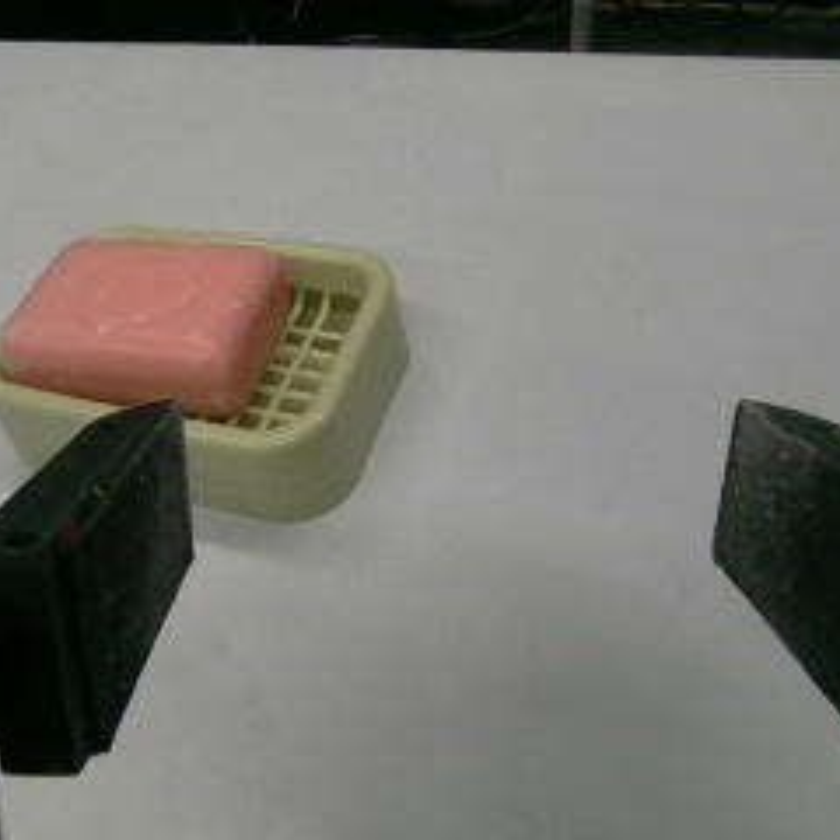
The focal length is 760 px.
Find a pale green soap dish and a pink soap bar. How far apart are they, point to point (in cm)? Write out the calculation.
Pale green soap dish: at (274, 460), depth ≈ 20.1 cm
Pink soap bar: at (148, 320), depth ≈ 21.7 cm
Difference across the image ≈ 5.5 cm
Depth difference = 21.7 - 20.1 = 1.6 cm
Straight-line distance = √(difference across the image² + depth difference²) = √(5.5² + 1.6²) = 5.7 cm
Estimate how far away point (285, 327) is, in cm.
25.0
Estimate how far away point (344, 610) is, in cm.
20.0
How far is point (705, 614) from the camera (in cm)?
18.8
